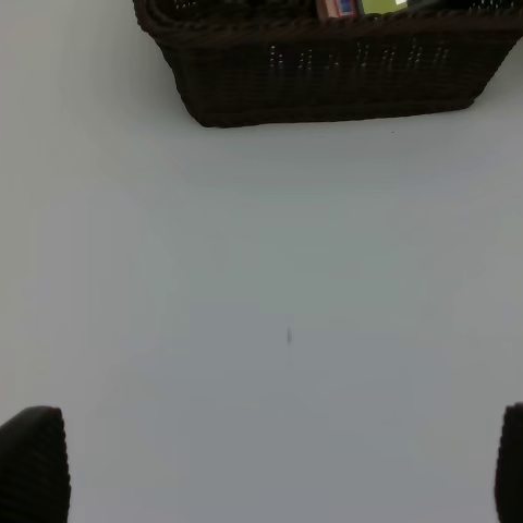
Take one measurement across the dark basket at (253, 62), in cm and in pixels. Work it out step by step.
Physical span ~ 24.1 cm
Edges: (169, 63), (500, 63)
Span in pixels = 500 - 169 = 331 px
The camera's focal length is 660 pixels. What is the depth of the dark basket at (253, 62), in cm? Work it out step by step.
Distance = focal length * physical span / span in pixels = 660 * 24.1 / 331 = 48.1 cm
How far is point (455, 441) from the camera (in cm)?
37.4
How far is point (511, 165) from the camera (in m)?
0.496
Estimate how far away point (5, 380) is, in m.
0.399
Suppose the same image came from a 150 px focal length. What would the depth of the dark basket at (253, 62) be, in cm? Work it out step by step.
Distance = focal length * physical span / span in pixels = 150 * 24.1 / 331 = 10.9 cm
